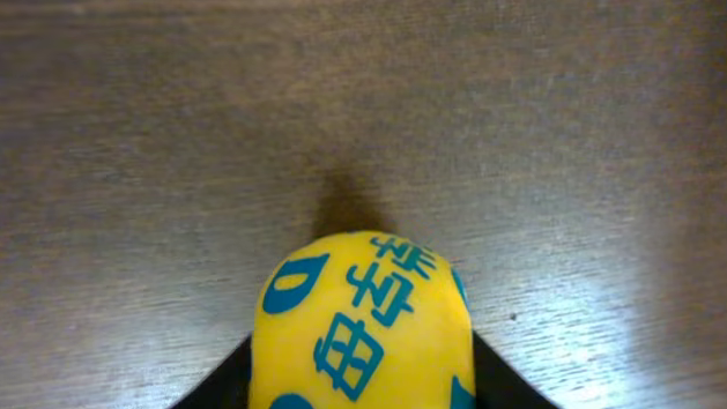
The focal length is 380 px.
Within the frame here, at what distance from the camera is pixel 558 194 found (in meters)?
0.119

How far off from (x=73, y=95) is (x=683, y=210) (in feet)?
0.630

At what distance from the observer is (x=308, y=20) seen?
0.344 feet

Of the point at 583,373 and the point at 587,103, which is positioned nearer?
the point at 587,103

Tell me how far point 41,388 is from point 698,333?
0.752ft

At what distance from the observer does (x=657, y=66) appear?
0.112 meters

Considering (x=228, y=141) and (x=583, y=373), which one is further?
(x=583, y=373)

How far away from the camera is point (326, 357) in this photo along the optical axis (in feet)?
0.217

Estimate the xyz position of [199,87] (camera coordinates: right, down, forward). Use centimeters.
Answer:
(-4.7, -3.4, 10.7)

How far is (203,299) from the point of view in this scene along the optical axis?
121mm

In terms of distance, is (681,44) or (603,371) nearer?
(681,44)

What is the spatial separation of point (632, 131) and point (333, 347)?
0.113 meters

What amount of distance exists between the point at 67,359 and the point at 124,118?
83 millimetres

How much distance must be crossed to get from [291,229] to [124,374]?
77mm

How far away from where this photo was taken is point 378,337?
0.067 metres

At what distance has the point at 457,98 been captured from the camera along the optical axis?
11.1 centimetres

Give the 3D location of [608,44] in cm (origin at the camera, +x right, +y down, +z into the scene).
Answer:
(7.3, -4.7, 11.0)

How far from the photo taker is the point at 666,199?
121mm

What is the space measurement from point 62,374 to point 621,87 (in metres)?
0.202

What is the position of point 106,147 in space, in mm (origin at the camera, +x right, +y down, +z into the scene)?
(-75, -17, 110)

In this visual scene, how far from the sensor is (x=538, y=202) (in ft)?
0.391
